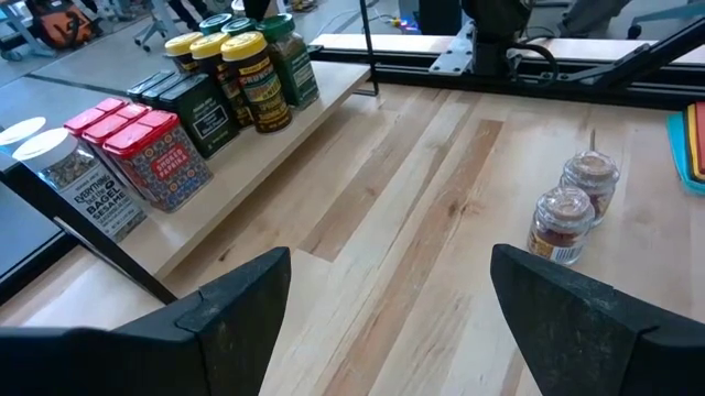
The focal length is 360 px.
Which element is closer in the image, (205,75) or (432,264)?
(432,264)

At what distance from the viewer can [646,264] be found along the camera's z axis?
0.278m

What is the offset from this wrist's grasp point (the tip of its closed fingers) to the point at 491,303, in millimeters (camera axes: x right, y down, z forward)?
(99, 62, 172)

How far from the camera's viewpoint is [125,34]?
4300mm

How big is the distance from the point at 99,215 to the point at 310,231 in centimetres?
19.8

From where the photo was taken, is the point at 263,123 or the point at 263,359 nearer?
the point at 263,359

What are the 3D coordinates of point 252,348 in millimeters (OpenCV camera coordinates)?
(-23, 33, 79)

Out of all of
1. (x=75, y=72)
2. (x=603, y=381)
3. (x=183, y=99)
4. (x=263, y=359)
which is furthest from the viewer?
(x=75, y=72)

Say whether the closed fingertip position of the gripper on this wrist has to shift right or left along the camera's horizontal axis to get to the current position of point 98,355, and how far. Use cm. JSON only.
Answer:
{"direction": "left", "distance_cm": 3.8}

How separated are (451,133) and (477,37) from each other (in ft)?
0.432

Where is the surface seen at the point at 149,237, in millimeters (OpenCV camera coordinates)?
(-204, 36, 351)

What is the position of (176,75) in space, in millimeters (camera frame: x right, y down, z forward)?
(-210, -148, 417)

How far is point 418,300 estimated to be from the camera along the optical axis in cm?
29.6

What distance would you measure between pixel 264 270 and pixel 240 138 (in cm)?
39.4

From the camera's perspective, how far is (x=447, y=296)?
294 mm

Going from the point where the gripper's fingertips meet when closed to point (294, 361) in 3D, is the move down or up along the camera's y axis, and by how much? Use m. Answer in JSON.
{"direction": "down", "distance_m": 0.108}

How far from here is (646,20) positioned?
194.3 cm

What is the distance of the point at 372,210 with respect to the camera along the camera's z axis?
14.95 inches

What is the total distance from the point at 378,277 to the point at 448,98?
11.98 inches

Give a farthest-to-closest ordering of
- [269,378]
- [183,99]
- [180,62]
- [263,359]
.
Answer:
[180,62] → [183,99] → [269,378] → [263,359]

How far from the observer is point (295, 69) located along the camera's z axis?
435mm

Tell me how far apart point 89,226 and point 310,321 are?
181mm

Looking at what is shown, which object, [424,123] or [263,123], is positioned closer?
[263,123]

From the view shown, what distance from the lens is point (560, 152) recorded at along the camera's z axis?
385 mm

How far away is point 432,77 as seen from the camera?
0.520 m

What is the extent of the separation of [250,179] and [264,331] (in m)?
0.320

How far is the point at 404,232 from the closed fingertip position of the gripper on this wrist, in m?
0.244
